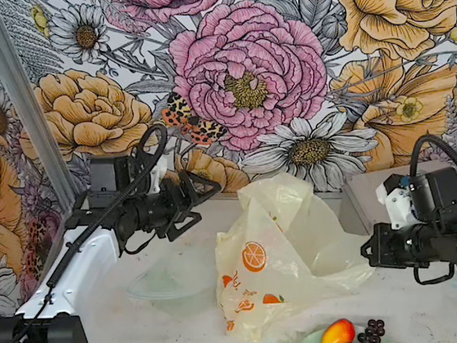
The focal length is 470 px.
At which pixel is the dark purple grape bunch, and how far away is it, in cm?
(370, 339), 90.5 cm
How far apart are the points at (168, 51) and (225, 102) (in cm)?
16.2
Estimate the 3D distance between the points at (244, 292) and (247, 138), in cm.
43.3
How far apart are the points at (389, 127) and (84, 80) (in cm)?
70.8
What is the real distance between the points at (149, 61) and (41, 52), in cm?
22.2
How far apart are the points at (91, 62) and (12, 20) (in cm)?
15.7
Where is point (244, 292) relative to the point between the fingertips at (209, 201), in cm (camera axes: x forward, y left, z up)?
1.5, -6.5, -17.0
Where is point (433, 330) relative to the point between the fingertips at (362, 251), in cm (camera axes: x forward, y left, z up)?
17.1, -18.1, -17.1
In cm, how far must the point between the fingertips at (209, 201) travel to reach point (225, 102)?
31.2
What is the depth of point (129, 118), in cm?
110.9
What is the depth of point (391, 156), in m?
1.20
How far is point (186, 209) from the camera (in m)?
0.78
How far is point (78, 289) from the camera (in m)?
0.54
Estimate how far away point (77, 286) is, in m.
0.55
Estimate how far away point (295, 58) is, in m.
1.00
